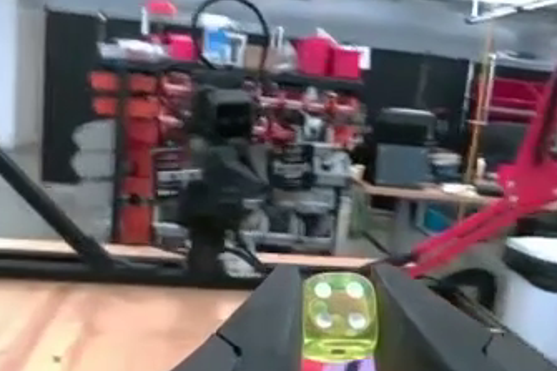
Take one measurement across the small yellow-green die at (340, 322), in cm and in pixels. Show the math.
Physical size ≈ 1.6 cm
Opposite edges: (340, 273), (340, 361)
Size in the image = 361 - 273 = 88 px
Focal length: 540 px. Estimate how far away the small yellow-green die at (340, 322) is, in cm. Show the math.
Distance = focal length · physical size / size in the image = 540 · 1.6 / 88 = 9.8 cm
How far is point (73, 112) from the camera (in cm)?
358.2
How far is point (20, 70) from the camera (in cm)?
440.8
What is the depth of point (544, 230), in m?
2.941
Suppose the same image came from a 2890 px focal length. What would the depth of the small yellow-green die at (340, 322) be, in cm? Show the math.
Distance = focal length · physical size / size in the image = 2890 · 1.6 / 88 = 52.5 cm
